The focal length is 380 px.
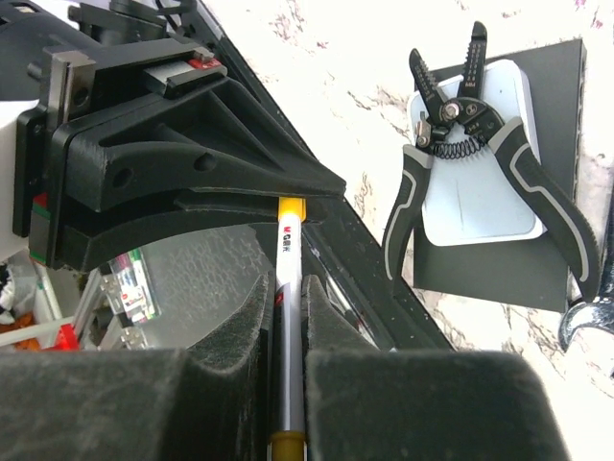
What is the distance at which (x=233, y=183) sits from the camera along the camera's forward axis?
0.154 metres

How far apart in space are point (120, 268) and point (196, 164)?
625mm

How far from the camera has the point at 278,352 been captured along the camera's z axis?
109mm

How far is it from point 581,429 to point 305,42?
1.254 feet

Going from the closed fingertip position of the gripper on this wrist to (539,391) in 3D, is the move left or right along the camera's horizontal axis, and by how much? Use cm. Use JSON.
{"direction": "right", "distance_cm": 2.6}

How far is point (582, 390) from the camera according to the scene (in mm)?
245

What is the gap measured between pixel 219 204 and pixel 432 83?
0.507 ft

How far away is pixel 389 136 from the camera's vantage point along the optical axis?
1.035 feet

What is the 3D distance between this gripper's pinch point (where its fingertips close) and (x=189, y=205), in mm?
53

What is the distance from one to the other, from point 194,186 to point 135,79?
0.044 meters

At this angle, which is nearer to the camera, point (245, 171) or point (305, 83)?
point (245, 171)

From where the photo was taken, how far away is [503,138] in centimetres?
20.6

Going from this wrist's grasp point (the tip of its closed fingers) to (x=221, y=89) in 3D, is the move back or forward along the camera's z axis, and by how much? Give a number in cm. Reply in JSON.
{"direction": "forward", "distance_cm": 2.5}

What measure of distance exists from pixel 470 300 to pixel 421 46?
19.8 cm

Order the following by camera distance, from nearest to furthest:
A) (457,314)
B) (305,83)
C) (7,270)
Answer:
(457,314), (305,83), (7,270)

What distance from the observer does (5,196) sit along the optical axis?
4.49 inches

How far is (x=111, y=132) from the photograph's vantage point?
0.364 feet

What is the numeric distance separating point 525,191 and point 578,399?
0.153m

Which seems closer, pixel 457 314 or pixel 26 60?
pixel 26 60

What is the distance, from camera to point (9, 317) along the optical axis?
5.855ft

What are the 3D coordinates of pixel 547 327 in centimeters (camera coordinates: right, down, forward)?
(16.2, 6.5, 25.4)

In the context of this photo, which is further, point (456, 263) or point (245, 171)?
point (456, 263)

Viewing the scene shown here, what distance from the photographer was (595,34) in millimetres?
219

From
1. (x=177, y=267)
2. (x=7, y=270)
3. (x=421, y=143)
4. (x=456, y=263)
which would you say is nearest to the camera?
(x=421, y=143)

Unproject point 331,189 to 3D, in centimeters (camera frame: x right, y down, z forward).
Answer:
(1.1, -2.1, 18.5)

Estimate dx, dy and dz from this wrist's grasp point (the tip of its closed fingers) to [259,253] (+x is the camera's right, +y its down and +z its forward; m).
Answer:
(-0.053, 0.003, 0.290)

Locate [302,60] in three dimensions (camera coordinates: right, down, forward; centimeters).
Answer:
(-0.7, -16.8, 36.6)
